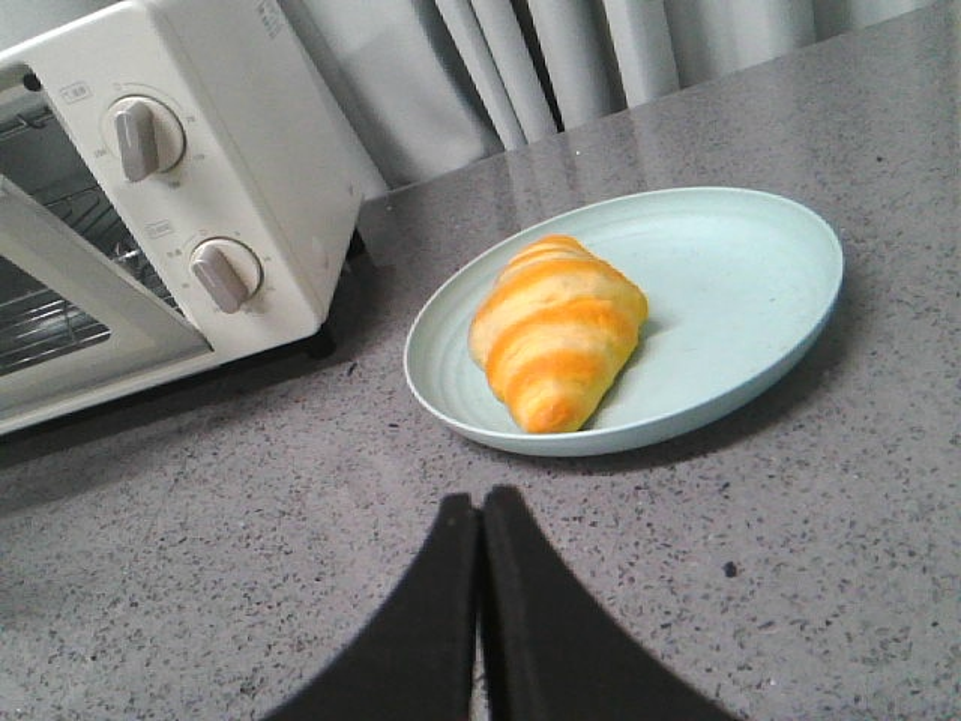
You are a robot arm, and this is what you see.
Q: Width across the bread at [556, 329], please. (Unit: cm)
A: 6.9
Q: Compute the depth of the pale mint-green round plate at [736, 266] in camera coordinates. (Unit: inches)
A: 14.1
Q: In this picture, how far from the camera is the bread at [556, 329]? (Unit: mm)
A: 304
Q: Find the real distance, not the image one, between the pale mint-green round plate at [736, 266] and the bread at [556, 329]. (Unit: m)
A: 0.112
